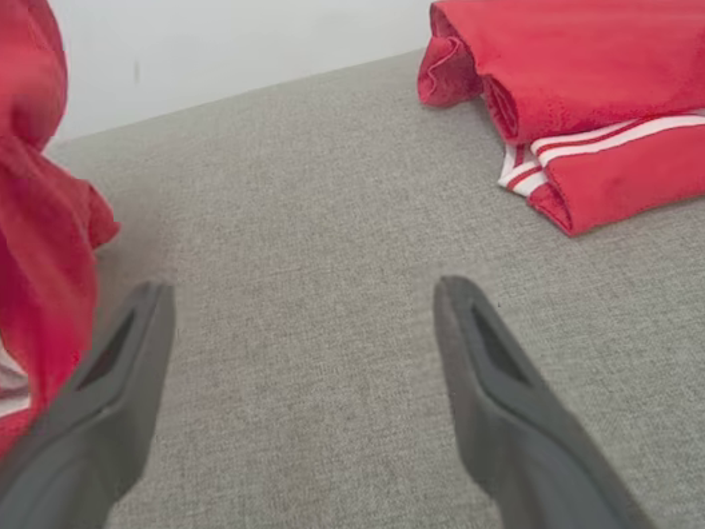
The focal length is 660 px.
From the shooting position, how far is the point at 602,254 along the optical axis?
240 millimetres

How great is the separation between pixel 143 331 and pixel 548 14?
31.4cm

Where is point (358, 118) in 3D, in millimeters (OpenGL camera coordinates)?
(4, 82, -368)

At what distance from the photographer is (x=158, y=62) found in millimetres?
606

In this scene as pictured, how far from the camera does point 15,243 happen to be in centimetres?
19.4

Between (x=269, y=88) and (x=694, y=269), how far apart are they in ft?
0.984

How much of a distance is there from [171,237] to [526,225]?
15.7 centimetres

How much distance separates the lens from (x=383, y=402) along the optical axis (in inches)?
8.14

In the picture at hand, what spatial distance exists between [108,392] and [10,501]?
0.020m

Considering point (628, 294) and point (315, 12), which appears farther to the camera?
point (315, 12)

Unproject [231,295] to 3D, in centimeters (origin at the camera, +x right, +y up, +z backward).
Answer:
(-4.7, -1.2, -25.8)

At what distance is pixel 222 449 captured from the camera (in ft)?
0.668

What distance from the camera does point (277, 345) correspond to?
23.3 cm

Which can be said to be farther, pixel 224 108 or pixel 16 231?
pixel 224 108

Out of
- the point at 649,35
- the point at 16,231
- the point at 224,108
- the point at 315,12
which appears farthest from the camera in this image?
the point at 315,12

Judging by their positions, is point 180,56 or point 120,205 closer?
point 120,205

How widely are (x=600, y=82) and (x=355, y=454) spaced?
0.189 metres

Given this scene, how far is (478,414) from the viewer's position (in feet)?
0.285

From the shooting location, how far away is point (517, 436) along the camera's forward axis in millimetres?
80

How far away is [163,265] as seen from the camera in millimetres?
282

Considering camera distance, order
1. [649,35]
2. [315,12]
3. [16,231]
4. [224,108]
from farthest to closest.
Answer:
[315,12]
[224,108]
[649,35]
[16,231]

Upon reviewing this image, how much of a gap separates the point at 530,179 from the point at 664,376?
0.102 metres

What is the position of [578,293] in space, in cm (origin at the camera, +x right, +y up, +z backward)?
(7.8, -1.0, -22.7)
